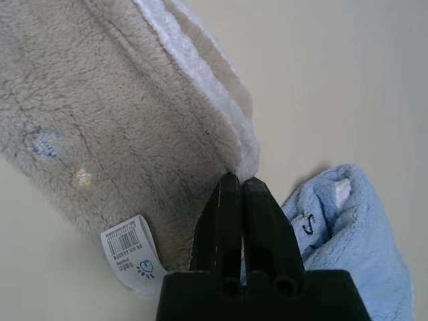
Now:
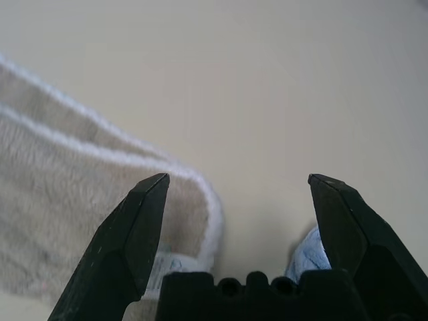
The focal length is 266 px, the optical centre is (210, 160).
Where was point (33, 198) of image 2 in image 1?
[31, 16]
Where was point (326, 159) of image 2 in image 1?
[360, 102]
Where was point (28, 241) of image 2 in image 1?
[20, 69]
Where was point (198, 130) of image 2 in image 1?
[245, 15]
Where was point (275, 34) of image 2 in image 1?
out of view
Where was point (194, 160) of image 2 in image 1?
[232, 48]
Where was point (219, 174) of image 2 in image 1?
[253, 74]
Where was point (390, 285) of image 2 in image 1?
on the gripper
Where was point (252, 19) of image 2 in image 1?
out of view
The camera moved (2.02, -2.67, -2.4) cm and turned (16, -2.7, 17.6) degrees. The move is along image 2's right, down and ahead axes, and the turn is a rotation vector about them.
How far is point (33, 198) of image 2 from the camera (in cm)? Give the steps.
Same point in image 1: (31, 16)
Lens distortion: small
Without the rotation = (31, 16) rotated by (-16, 2.7, -17.6) degrees = (40, 154)
Shift in y = 154 - 198 = -44 px
Pixels from centre = 154 - 160 = -6 px
Depth = (focal length × move down - pixels from centre × move ahead) / shift = (266 × (-2.67) - (-6) × (-2.4)) / (-44) = (-710.22 - 14.4) / (-44) = -724.62 / (-44) = 16.5 cm
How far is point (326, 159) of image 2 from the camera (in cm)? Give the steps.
Same point in image 1: (360, 102)
Lens distortion: small
Without the rotation = (360, 102) rotated by (-16, 2.7, -17.6) degrees = (357, 132)
Shift in x = 357 - 326 = 31 px
Pixels from centre = 357 - 210 = 147 px
Depth = (focal length × move right - pixels from centre × move ahead) / shift = (266 × 2.02 - 147 × (-2.4)) / 31 = (537.32 - (-352.8)) / 31 = 890.12 / 31 = 28.7 cm
